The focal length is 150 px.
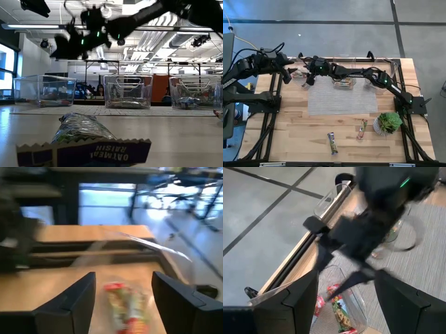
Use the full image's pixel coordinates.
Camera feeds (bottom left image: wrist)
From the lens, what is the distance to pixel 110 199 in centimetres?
307.4

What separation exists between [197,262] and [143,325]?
186.9 cm

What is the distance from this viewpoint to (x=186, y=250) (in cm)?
203.0

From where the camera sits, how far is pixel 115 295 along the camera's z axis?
0.946ft

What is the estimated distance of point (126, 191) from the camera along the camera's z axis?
11.609 feet

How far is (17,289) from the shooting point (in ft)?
0.938

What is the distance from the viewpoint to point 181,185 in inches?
104.92

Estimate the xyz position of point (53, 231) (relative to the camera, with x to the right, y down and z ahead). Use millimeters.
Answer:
(-169, -55, 443)

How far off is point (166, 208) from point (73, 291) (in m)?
3.368

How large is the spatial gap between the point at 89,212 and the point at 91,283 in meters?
2.529

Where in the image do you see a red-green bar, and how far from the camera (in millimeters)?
(124, 303), 280 millimeters

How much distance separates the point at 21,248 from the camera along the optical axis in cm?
32.4

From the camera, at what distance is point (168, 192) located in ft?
10.216

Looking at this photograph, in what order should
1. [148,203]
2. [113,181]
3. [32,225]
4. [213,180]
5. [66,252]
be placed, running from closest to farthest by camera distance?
[66,252] → [32,225] → [113,181] → [213,180] → [148,203]

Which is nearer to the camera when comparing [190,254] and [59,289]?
[59,289]

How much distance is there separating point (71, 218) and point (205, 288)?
0.527 m

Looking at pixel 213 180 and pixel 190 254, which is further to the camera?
pixel 213 180

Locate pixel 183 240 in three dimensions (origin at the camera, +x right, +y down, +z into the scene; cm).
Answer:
(103.6, -15.0, 222.9)
